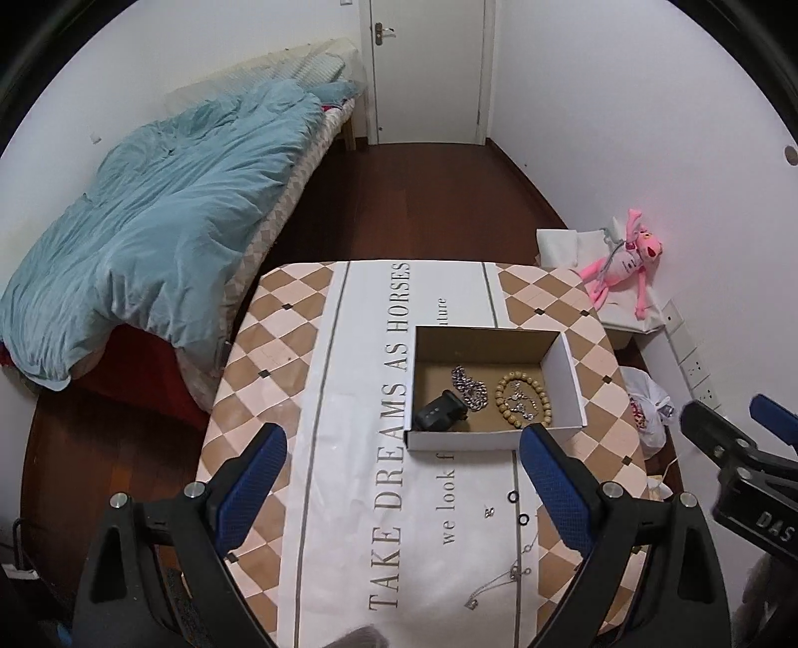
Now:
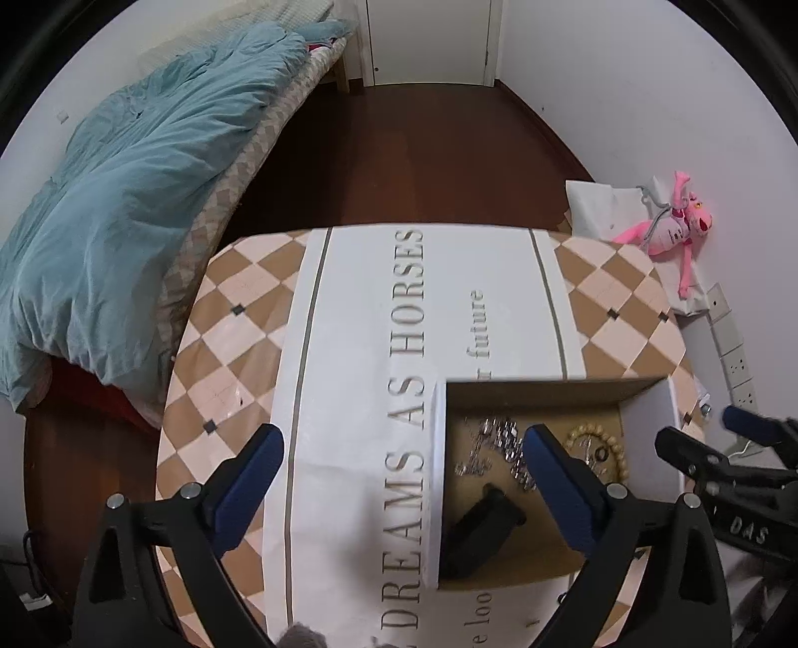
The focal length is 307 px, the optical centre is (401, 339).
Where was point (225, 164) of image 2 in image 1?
[268, 210]
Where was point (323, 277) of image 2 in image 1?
[346, 289]
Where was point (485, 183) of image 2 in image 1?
[471, 235]
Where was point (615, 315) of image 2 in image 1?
[541, 312]
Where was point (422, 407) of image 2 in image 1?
[405, 360]
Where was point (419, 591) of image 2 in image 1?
[402, 476]
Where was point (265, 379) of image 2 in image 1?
[306, 345]
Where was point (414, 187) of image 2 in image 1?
[410, 239]
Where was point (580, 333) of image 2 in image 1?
[512, 322]
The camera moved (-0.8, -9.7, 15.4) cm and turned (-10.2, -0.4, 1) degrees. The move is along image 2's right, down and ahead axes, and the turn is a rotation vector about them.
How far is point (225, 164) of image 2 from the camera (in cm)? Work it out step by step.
In image 1: (268, 210)
Lens distortion: too large to triangulate
Depth ≈ 39.3 cm
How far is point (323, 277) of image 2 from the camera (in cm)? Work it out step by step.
In image 1: (346, 289)
Lens distortion: small
With the camera's turn undone = (346, 289) rotated by (10.2, 0.4, -1) degrees = (344, 232)
Parallax in y = 232 - 277 = -45 px
Pixels from centre = 232 - 339 = -107 px
Depth = (focal length × move down - pixels from centre × move ahead) / parallax = (307 × (-9.7) - (-107) × 15.4) / (-45) = (-2977.9 - (-1647.8)) / (-45) = -1330.1 / (-45) = 29.6 cm
